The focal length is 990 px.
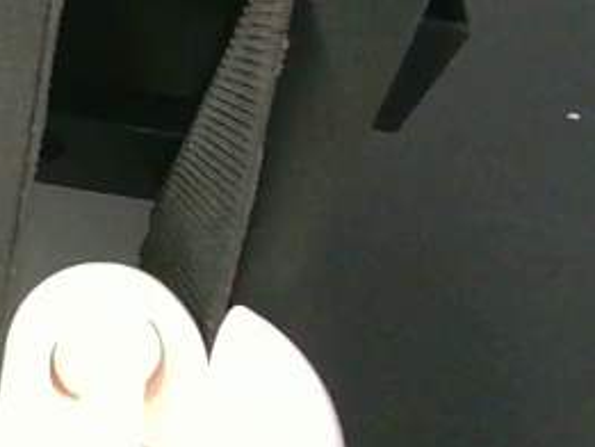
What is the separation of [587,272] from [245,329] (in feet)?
1.42

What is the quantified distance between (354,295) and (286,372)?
1.235ft

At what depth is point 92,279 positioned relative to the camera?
115 mm

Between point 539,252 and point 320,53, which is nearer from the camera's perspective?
point 320,53

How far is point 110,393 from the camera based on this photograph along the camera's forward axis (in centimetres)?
11.0

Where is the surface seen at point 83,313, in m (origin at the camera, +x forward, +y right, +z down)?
(0.112, -0.025, 0.010)

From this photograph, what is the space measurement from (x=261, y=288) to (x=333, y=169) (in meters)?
0.02

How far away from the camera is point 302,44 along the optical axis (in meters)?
0.12

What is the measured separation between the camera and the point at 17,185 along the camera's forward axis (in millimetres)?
109

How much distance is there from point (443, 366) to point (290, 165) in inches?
14.66

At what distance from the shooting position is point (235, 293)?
0.12m

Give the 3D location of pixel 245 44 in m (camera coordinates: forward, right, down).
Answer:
(0.126, -0.007, -0.022)

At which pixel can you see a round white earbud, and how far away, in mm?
(103, 354), 111 mm

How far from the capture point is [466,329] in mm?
496

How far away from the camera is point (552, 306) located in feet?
1.68

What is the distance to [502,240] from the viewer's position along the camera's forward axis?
0.52 m

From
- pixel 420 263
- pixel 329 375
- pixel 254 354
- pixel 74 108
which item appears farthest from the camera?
pixel 420 263
